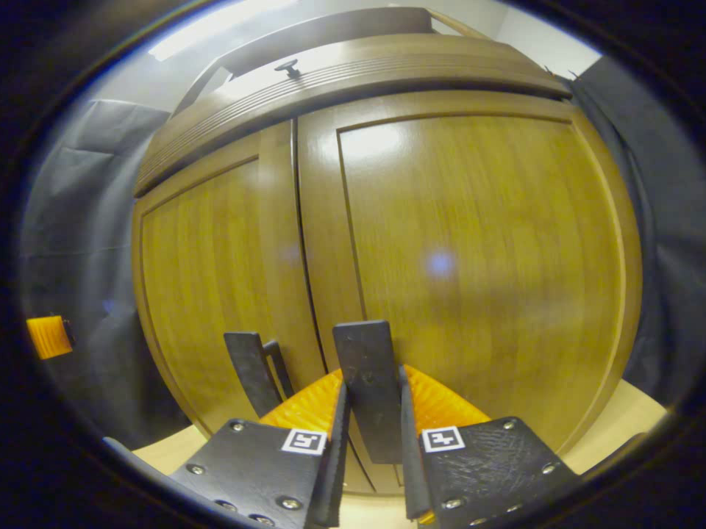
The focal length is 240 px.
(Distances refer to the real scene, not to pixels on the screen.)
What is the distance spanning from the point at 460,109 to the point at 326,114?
105 millimetres

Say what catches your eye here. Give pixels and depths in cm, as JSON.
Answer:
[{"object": "closed cabinet", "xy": [461, 242], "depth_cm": 13.3}]

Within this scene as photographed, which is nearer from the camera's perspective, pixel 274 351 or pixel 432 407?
pixel 432 407

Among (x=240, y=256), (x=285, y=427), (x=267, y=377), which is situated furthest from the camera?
(x=240, y=256)

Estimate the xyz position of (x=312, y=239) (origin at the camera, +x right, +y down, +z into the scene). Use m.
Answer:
(-0.026, -0.019, 0.150)

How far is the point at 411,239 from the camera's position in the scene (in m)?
0.139

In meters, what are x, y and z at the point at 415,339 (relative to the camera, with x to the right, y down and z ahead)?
(0.038, 0.053, 0.137)

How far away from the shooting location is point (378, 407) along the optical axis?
0.328 ft

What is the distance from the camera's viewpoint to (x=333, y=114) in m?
0.149

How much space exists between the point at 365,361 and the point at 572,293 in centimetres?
15.5

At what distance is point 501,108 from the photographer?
0.121 meters

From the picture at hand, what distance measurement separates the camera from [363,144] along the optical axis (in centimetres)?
14.5

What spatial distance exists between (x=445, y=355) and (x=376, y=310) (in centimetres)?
5.8

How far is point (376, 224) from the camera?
0.143 metres

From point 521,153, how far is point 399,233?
11.9cm

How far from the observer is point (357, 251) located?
14.5 centimetres

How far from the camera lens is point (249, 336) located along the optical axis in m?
0.121

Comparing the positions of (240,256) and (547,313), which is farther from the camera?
(240,256)
